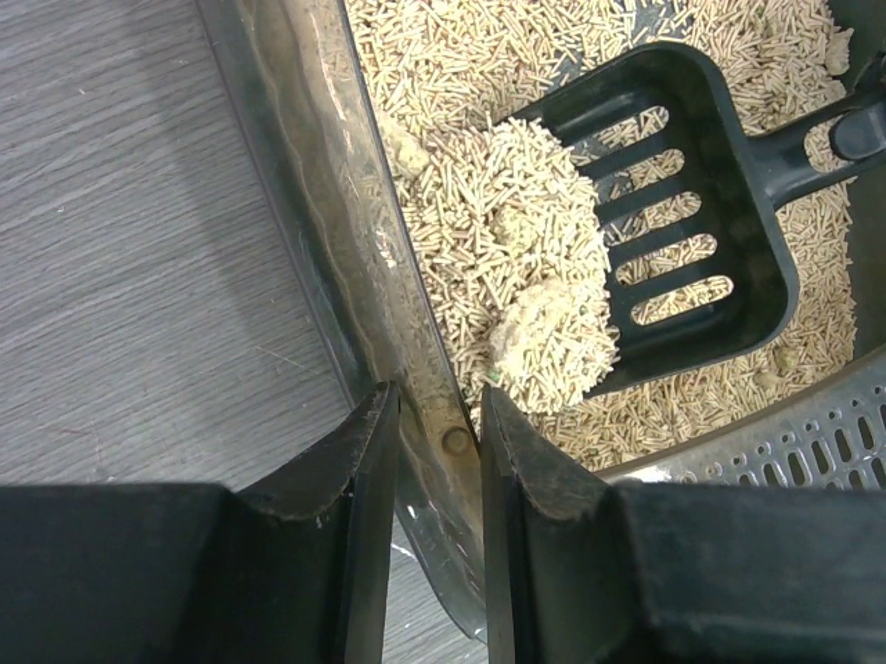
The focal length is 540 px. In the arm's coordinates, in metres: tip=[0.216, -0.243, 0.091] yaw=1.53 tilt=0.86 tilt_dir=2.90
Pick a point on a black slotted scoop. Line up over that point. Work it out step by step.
Black slotted scoop: at (742, 179)
Going straight down, the gripper lands at: (435, 395)
Error right in the image ~ 0.090 m
Error up in the image ~ 0.063 m
Image right, in the arm's axes = (cos(yaw), sin(yaw)) = (cos(1.53), sin(1.53)) = (0.041, 0.999)
Image up, in the arm's axes = (-sin(yaw), cos(yaw)) = (-0.999, 0.041)
Move = error right * image right + error up * image up = 0.090 * (0.041, 0.999) + 0.063 * (-0.999, 0.041) = (-0.059, 0.092) m
New position = tip + move = (0.216, -0.243) + (-0.059, 0.092) = (0.157, -0.151) m
Distance to move = sqrt((-0.059)**2 + 0.092**2) = 0.109 m
Lined up to begin with (within 0.02 m)? 0.109 >= 0.02, so no
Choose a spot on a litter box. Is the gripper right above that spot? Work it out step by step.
Litter box: at (284, 51)
Going straight down, the gripper lands at: (435, 395)
Error right in the image ~ -0.040 m
Error up in the image ~ 0.082 m
Image right, in the arm's axes = (cos(yaw), sin(yaw)) = (cos(1.53), sin(1.53)) = (0.041, 0.999)
Image up, in the arm's axes = (-sin(yaw), cos(yaw)) = (-0.999, 0.041)
Move = error right * image right + error up * image up = -0.040 * (0.041, 0.999) + 0.082 * (-0.999, 0.041) = (-0.084, -0.037) m
New position = tip + move = (0.216, -0.243) + (-0.084, -0.037) = (0.132, -0.280) m
Distance to move = sqrt((-0.084)**2 + (-0.037)**2) = 0.092 m
Lined up (within 0.02 m)? 0.092 >= 0.02, so no
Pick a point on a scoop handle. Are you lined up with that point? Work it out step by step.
Scoop handle: at (785, 172)
Going straight down, the gripper lands at: (435, 395)
Error right in the image ~ 0.101 m
Error up in the image ~ 0.065 m
Image right, in the arm's axes = (cos(yaw), sin(yaw)) = (cos(1.53), sin(1.53)) = (0.041, 0.999)
Image up, in the arm's axes = (-sin(yaw), cos(yaw)) = (-0.999, 0.041)
Move = error right * image right + error up * image up = 0.101 * (0.041, 0.999) + 0.065 * (-0.999, 0.041) = (-0.061, 0.104) m
New position = tip + move = (0.216, -0.243) + (-0.061, 0.104) = (0.155, -0.139) m
Distance to move = sqrt((-0.061)**2 + 0.104**2) = 0.121 m
Lined up (within 0.02 m)? 0.121 >= 0.02, so no
